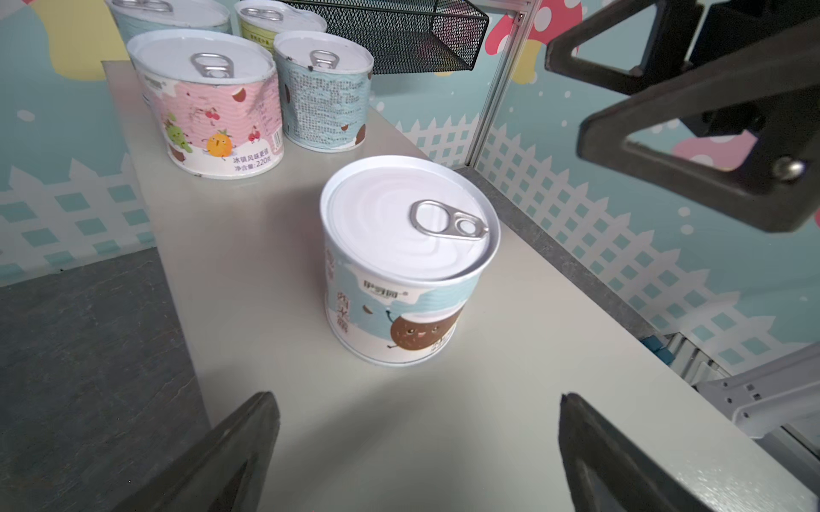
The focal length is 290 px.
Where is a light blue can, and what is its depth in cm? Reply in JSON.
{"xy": [141, 16], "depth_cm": 19.0}
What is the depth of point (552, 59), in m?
0.18
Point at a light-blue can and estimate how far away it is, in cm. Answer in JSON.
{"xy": [323, 65], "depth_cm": 20.9}
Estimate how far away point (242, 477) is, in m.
0.08
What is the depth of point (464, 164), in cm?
103.4
